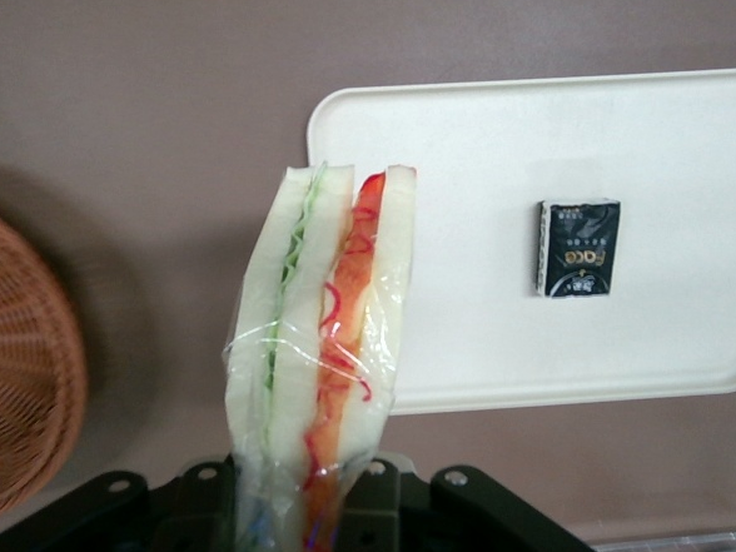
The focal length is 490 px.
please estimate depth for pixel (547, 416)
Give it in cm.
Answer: 44 cm
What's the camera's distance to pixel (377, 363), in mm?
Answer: 137 mm
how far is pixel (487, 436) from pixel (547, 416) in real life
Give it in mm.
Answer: 57 mm
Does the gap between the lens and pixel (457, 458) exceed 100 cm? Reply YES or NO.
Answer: NO
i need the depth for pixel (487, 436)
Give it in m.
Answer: 0.44 m
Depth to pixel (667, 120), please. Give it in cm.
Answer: 37 cm
